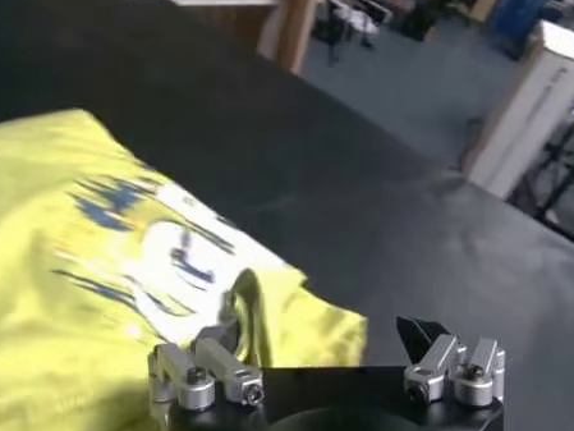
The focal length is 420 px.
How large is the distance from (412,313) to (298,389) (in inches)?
6.96

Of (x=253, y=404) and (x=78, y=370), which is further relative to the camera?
(x=78, y=370)

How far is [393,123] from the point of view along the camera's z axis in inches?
107.61

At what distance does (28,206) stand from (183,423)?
0.157m

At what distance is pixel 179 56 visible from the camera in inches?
21.12

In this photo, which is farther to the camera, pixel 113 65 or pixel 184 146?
pixel 113 65

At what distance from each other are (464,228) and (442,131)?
2.692 meters

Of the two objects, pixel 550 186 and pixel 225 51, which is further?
pixel 550 186

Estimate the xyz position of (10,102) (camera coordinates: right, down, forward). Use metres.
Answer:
(-0.238, -0.097, 0.371)

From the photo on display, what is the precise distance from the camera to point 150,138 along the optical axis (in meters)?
0.387

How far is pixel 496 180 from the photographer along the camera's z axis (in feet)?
3.557

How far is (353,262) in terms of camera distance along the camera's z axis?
33.4 cm

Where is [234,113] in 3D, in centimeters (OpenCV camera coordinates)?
(-5.7, -11.1, 46.6)

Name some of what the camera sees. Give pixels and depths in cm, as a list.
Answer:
- small ridge (255,303): 22.1 cm

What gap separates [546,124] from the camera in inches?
38.33

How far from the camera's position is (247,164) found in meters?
0.398

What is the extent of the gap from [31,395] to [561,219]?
270.3 centimetres

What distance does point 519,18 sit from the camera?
6331 millimetres
